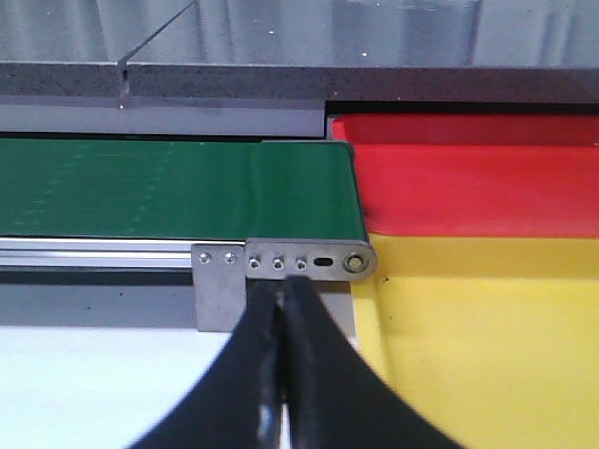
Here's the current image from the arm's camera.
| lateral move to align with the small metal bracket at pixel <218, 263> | left: 0.041 meters |
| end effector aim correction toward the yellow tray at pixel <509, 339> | right: 0.143 meters and down: 0.155 meters |
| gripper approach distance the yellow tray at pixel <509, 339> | 0.201 meters |
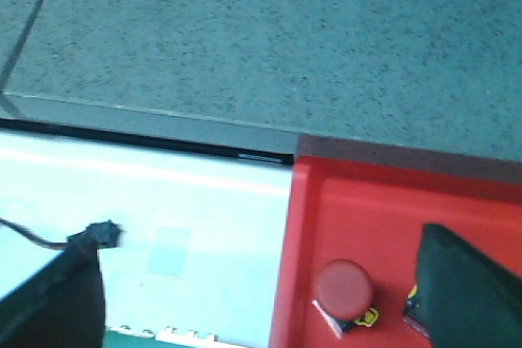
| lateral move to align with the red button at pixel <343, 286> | right: 0.053 meters |
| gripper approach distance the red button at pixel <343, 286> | 0.181 meters |
